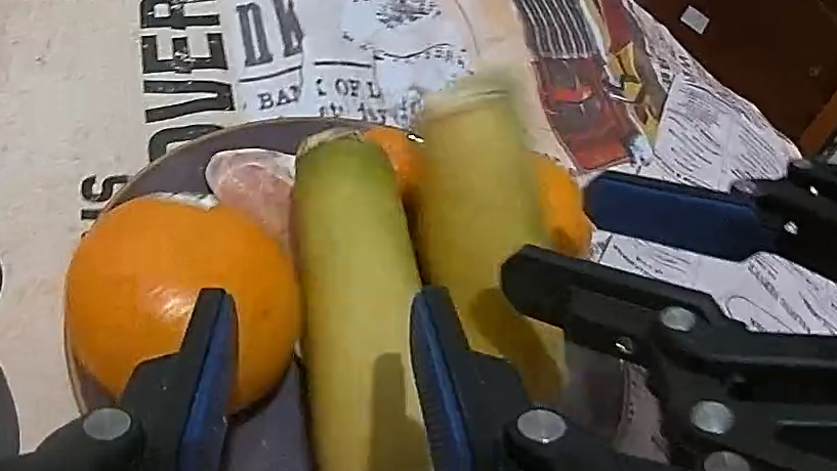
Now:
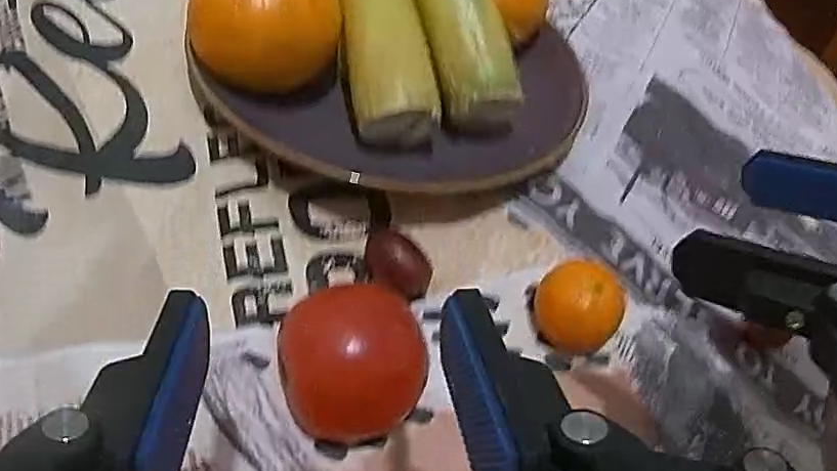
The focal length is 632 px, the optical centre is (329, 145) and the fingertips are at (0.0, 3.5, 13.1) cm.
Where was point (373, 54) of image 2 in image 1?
[348, 380]
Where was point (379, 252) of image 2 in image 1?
out of view
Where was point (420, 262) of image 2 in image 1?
out of view
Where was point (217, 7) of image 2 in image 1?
[106, 300]
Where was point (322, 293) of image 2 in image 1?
out of view
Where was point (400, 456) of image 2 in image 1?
out of view
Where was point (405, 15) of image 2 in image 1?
[400, 293]
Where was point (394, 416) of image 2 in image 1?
out of view
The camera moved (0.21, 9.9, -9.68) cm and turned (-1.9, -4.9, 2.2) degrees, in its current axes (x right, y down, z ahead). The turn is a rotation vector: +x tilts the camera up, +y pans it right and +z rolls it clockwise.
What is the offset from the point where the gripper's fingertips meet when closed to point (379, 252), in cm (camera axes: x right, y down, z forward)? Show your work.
In image 1: out of view, so can't triangulate
Estimated depth ≈ 22.9 cm
Right of the camera = (x − centre x) × depth ÷ focal length = (379 − 329) × 22.9 ÷ 632 = 1.8 cm
Down from the camera = (y − centre y) × depth ÷ focal length = (252 − 145) × 22.9 ÷ 632 = 3.9 cm
Offset = (right, down, depth) − fingertips = (1.8, 3.9, 22.9) − (0.0, 3.5, 13.1) = (1.8, 0.4, 9.8) cm
Is that point where the fingertips would close? no
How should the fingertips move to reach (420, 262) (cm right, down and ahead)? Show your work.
In image 1: out of view, so can't triangulate
Estimated depth ≈ 22.7 cm
Right of the camera = (x − centre x) × depth ÷ focal length = (420 − 329) × 22.7 ÷ 632 = 3.3 cm
Down from the camera = (y − centre y) × depth ÷ focal length = (262 − 145) × 22.7 ÷ 632 = 4.2 cm
Offset = (right, down, depth) − fingertips = (3.3, 4.2, 22.7) − (0.0, 3.5, 13.1) = (3.3, 0.7, 9.6) cm
Is that point where the fingertips would close? no
